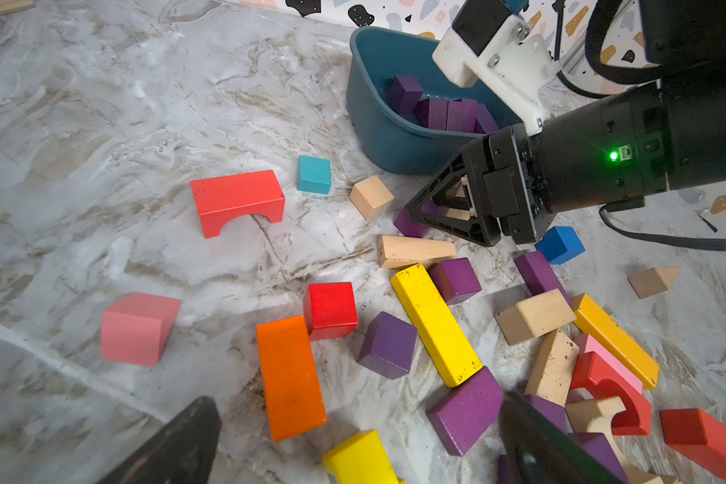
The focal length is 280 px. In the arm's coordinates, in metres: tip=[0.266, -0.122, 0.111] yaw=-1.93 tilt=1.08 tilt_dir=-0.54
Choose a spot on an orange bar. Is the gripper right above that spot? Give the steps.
Orange bar: pixel (295, 407)
Going straight down, the gripper lands at: (320, 419)
Error right in the picture ≈ -0.014 m
Error up in the picture ≈ 0.005 m
Picture right, in the arm's axes = (cos(yaw), sin(yaw)) = (cos(-1.93), sin(-1.93)) = (-0.352, -0.936)
Picture up, in the arm's axes = (-sin(yaw), cos(yaw)) = (0.936, -0.352)
Move = error right * picture right + error up * picture up = -0.014 * (-0.352, -0.936) + 0.005 * (0.936, -0.352) = (0.010, 0.011) m
New position = tip + move = (0.266, -0.122) + (0.010, 0.011) = (0.276, -0.111) m
Length of the move = sqrt(0.010^2 + 0.011^2) = 0.015 m
Lined up (within 0.02 m)? 0.015 < 0.02, so yes
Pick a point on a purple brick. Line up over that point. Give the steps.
Purple brick: pixel (454, 278)
Going straight down, the gripper lands at: (320, 419)
Error right in the picture ≈ 0.100 m
Error up in the picture ≈ 0.092 m
Picture right, in the arm's axes = (cos(yaw), sin(yaw)) = (cos(-1.93), sin(-1.93)) = (-0.352, -0.936)
Picture up, in the arm's axes = (-sin(yaw), cos(yaw)) = (0.936, -0.352)
Move = error right * picture right + error up * picture up = 0.100 * (-0.352, -0.936) + 0.092 * (0.936, -0.352) = (0.051, -0.126) m
New position = tip + move = (0.266, -0.122) + (0.051, -0.126) = (0.317, -0.248) m
Length of the move = sqrt(0.051^2 + (-0.126)^2) = 0.136 m
Lined up to begin with (within 0.02 m)? 0.136 >= 0.02, so no
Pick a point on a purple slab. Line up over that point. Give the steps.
Purple slab: pixel (462, 416)
Going straight down, the gripper lands at: (320, 419)
Error right in the picture ≈ 0.101 m
Error up in the picture ≈ 0.005 m
Picture right, in the arm's axes = (cos(yaw), sin(yaw)) = (cos(-1.93), sin(-1.93)) = (-0.352, -0.936)
Picture up, in the arm's axes = (-sin(yaw), cos(yaw)) = (0.936, -0.352)
Move = error right * picture right + error up * picture up = 0.101 * (-0.352, -0.936) + 0.005 * (0.936, -0.352) = (-0.031, -0.096) m
New position = tip + move = (0.266, -0.122) + (-0.031, -0.096) = (0.235, -0.218) m
Length of the move = sqrt((-0.031)^2 + (-0.096)^2) = 0.101 m
Lined up to begin with (within 0.02 m)? 0.101 >= 0.02, so no
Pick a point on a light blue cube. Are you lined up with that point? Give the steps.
Light blue cube: pixel (315, 169)
Going straight down, the gripper lands at: (320, 419)
Error right in the picture ≈ -0.017 m
Error up in the picture ≈ 0.182 m
Picture right, in the arm's axes = (cos(yaw), sin(yaw)) = (cos(-1.93), sin(-1.93)) = (-0.352, -0.936)
Picture up, in the arm's axes = (-sin(yaw), cos(yaw)) = (0.936, -0.352)
Move = error right * picture right + error up * picture up = -0.017 * (-0.352, -0.936) + 0.182 * (0.936, -0.352) = (0.176, -0.048) m
New position = tip + move = (0.266, -0.122) + (0.176, -0.048) = (0.442, -0.170) m
Length of the move = sqrt(0.176^2 + (-0.048)^2) = 0.182 m
Lined up (within 0.02 m)? 0.182 >= 0.02, so no
